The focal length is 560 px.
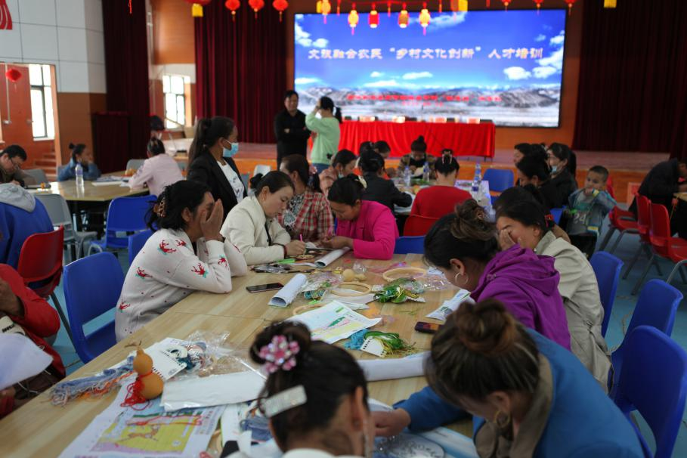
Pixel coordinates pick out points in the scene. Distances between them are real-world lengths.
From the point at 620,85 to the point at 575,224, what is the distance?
8352 millimetres

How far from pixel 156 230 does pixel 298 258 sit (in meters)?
0.77

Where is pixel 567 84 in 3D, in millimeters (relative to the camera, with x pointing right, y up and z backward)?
(4657, 3013, -11758)

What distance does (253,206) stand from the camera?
3.07 m

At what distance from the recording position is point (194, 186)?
7.76ft

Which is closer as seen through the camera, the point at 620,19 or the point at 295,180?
the point at 295,180

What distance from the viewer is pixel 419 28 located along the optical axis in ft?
39.1

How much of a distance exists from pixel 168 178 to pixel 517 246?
4345 mm

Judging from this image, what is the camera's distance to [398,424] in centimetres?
136

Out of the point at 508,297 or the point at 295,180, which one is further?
the point at 295,180

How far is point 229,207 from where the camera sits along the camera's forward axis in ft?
11.7

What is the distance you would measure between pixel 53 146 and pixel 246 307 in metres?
11.8

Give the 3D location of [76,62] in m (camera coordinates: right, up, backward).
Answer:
(-4.52, 2.82, -9.57)

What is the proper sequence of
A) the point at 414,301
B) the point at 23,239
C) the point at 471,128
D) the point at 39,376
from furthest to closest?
the point at 471,128 → the point at 23,239 → the point at 414,301 → the point at 39,376

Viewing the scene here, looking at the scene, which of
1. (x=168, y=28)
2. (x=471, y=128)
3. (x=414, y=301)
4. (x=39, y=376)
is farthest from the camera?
(x=168, y=28)

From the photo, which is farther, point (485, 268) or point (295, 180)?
point (295, 180)

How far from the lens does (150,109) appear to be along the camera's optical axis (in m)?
11.9

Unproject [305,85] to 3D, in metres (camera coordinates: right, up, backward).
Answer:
(-0.86, 3.27, -12.81)

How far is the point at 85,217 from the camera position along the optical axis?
6531 millimetres

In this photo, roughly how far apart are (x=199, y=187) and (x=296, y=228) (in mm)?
1188

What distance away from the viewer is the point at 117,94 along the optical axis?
10.5m

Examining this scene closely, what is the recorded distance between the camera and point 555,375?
1118 millimetres

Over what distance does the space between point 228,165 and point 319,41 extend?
9.57 m
